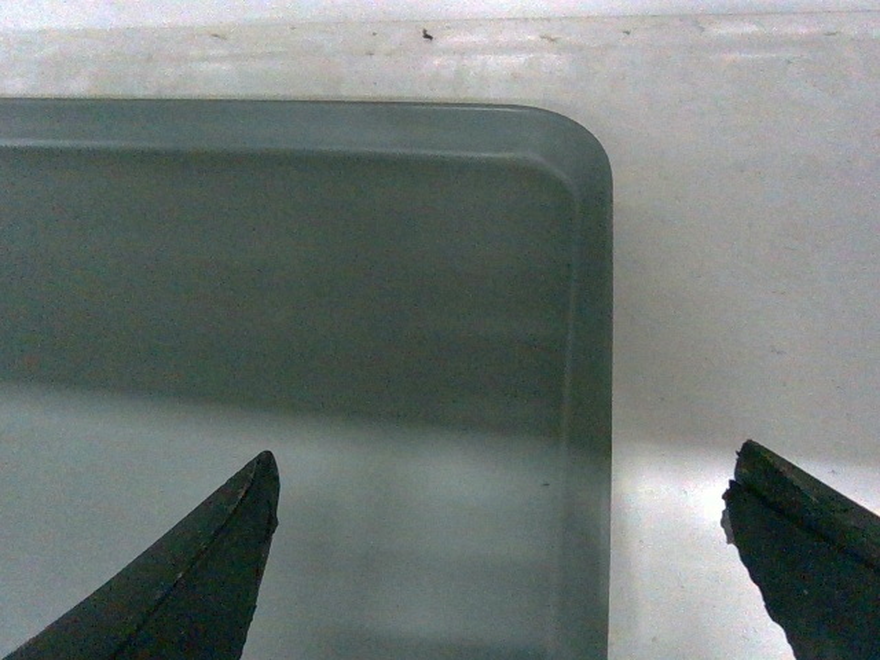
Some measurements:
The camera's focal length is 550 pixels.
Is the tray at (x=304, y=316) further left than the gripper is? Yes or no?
yes
